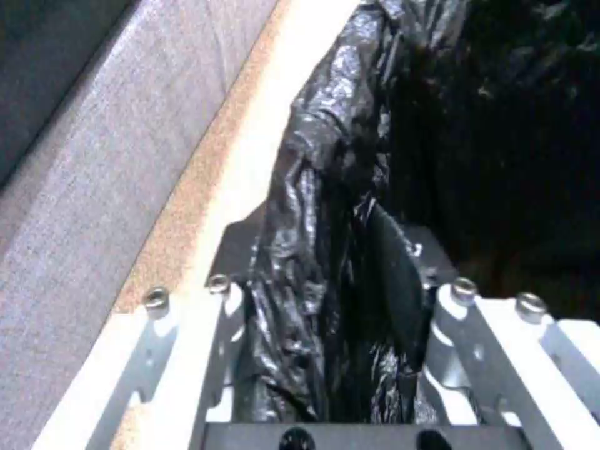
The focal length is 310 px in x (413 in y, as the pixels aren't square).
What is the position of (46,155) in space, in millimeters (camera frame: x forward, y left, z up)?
(278, 234, 48)

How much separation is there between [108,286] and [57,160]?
5.32 inches

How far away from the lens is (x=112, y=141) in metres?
0.337

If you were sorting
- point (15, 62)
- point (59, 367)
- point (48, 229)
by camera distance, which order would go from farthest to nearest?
1. point (59, 367)
2. point (48, 229)
3. point (15, 62)

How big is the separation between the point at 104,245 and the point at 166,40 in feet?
0.647

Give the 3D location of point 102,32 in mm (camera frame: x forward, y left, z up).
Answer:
(302, 198, 144)

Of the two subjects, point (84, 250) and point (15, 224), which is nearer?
point (15, 224)

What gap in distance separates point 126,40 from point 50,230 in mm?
166

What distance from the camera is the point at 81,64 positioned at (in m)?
0.289

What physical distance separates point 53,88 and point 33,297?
151 mm

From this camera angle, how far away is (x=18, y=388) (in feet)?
0.979

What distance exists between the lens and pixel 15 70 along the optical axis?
239 mm

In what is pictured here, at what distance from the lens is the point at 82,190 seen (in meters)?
0.318

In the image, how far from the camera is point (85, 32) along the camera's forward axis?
28.6 cm

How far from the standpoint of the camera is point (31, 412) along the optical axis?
319mm

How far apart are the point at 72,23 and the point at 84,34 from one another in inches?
0.50

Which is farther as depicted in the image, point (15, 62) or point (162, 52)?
point (162, 52)

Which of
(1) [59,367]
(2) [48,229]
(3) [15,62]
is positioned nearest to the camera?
(3) [15,62]

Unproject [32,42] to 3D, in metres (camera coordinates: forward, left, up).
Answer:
(0.245, 0.217, 0.111)

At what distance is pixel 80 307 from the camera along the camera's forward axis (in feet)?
1.134

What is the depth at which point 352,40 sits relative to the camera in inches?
5.84

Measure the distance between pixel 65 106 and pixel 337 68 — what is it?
0.910 feet

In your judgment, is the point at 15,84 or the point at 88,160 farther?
the point at 88,160
